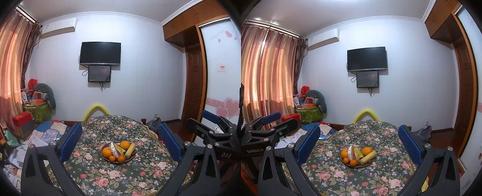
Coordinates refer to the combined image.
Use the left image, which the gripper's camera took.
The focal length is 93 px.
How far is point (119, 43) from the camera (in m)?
1.51
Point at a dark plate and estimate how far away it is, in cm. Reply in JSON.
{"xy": [129, 159], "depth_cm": 40.9}
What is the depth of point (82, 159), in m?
0.37
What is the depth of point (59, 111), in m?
1.56
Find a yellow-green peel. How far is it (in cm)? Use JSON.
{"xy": [115, 150], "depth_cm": 41.5}
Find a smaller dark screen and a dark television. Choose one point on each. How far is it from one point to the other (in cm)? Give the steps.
Smaller dark screen: pixel (99, 74), depth ≈ 153.6 cm
Dark television: pixel (100, 53), depth ≈ 147.7 cm
Offset in the image plane ≈ 37.5 cm
Depth offset = 153.6 - 147.7 = 5.9 cm
Distance = sqrt(offset in the image plane^2 + depth offset^2) = sqrt(37.5^2 + 5.9^2) = 38.0 cm
